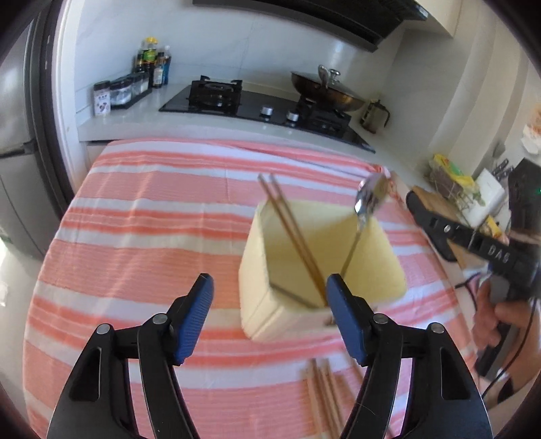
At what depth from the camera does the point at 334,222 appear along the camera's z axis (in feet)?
0.838

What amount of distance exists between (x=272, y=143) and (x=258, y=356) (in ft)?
1.574

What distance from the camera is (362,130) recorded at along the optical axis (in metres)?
0.912

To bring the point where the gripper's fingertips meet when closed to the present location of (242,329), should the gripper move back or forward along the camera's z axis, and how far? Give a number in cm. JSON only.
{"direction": "forward", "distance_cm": 10.2}

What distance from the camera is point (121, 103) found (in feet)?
1.501

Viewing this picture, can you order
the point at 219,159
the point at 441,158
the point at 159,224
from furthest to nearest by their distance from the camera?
the point at 441,158 > the point at 219,159 > the point at 159,224

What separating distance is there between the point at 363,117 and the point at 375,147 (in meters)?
0.374

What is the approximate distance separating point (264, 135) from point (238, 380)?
0.516 metres

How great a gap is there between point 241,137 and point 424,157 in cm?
78.5

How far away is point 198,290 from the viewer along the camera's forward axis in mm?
95

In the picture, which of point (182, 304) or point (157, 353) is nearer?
point (157, 353)

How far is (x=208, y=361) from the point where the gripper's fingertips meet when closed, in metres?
0.154

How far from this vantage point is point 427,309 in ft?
1.031

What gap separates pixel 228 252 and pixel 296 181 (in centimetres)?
25.8

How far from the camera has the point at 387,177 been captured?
59.1 centimetres

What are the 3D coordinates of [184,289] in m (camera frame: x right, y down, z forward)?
(-0.108, 0.085, 0.246)

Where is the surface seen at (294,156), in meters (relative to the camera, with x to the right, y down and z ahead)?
(0.067, -0.175, 0.525)

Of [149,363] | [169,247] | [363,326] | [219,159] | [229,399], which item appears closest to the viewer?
[149,363]

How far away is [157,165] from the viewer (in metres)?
0.397

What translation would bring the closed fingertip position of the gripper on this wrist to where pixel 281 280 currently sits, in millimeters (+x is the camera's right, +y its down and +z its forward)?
(19, 47, 162)

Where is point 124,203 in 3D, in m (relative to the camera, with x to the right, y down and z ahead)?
(-0.258, -0.036, 0.310)

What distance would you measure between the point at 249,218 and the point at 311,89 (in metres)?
0.556

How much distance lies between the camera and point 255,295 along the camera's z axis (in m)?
0.184

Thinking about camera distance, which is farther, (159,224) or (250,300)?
(159,224)

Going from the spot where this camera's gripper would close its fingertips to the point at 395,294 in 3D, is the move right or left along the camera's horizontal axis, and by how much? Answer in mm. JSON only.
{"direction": "right", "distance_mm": 135}

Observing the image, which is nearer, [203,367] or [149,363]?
[149,363]

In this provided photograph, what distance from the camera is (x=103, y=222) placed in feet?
0.894
